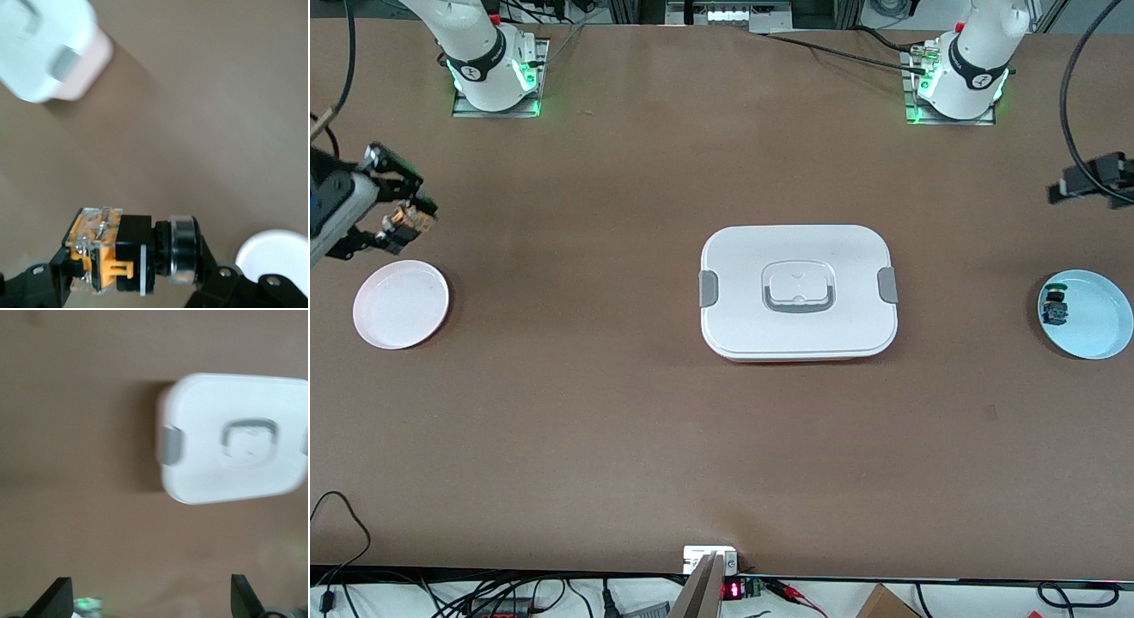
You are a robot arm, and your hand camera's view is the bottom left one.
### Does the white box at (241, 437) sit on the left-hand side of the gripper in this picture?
no

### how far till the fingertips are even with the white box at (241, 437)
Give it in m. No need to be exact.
0.35 metres

